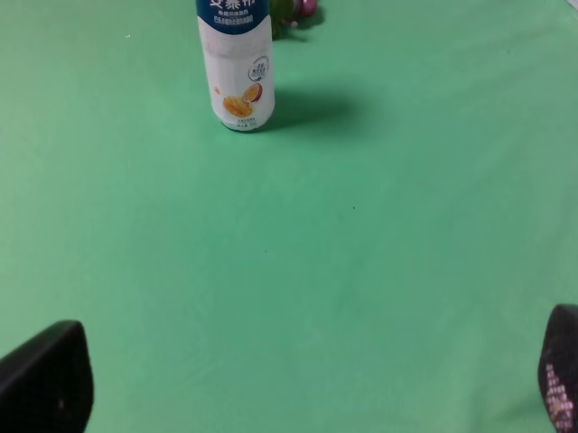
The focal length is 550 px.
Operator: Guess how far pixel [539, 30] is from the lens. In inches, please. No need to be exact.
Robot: 20 inches
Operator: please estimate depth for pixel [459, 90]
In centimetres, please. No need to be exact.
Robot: 46 centimetres
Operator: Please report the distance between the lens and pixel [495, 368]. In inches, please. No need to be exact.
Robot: 14 inches
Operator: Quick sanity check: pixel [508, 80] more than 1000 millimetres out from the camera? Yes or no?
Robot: No
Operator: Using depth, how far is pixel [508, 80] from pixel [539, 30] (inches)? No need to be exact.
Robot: 3 inches
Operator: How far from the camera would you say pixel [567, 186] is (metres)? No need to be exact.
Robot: 0.41 metres
